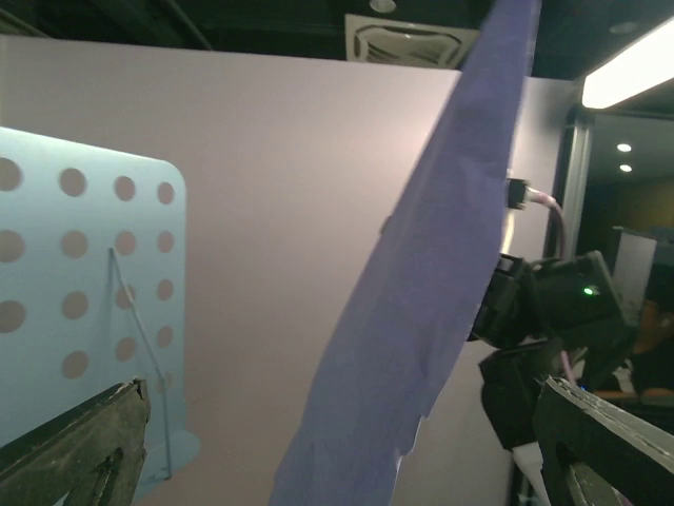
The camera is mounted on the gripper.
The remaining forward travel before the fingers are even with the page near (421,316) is 0.05 meters.
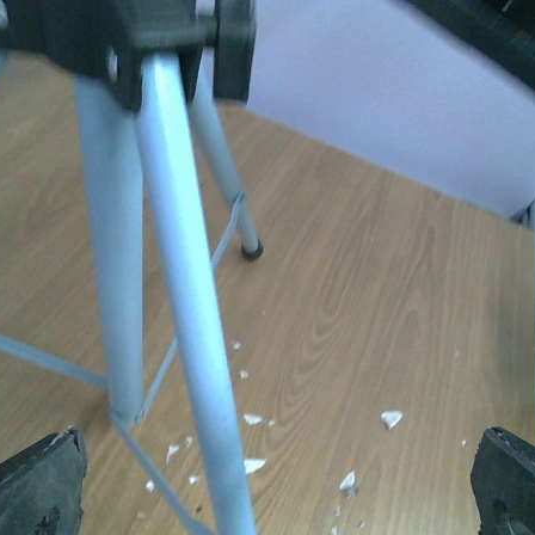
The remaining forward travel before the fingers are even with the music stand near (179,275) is 0.04 meters.
